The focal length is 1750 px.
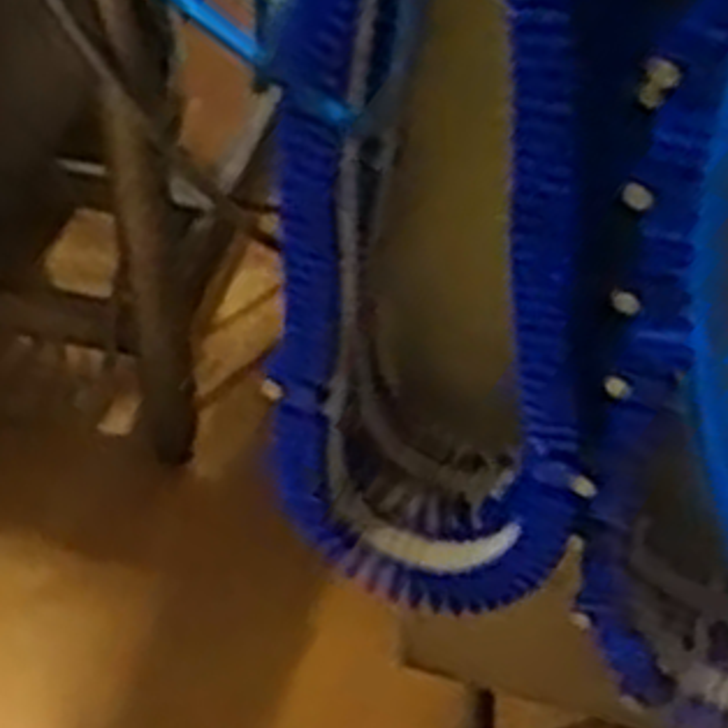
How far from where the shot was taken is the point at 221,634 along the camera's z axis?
1.623 metres

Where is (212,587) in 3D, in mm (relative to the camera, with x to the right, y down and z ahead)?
(-143, 210, 1632)

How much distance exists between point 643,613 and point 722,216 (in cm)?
36.5

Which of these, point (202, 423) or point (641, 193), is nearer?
point (641, 193)

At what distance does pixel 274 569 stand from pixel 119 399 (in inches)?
9.03

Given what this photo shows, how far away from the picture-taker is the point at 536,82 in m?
0.732

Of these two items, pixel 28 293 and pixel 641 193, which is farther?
pixel 28 293

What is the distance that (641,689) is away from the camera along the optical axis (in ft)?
3.284

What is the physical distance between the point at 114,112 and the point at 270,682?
542 millimetres

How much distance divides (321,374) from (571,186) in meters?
0.192

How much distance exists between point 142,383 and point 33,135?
0.939ft

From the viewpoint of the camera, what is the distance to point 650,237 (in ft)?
2.520

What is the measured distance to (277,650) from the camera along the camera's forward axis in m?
1.603

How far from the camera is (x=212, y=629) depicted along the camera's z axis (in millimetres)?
1627

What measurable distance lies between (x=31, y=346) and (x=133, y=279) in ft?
0.654

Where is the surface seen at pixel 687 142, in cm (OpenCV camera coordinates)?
(13.1, -8.9, 72.5)

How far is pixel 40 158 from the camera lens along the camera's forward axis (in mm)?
1534

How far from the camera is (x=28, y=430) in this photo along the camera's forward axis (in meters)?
1.730

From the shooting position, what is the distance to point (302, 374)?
2.985 feet

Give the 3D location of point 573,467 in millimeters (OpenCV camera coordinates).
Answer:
(105, 52, 874)
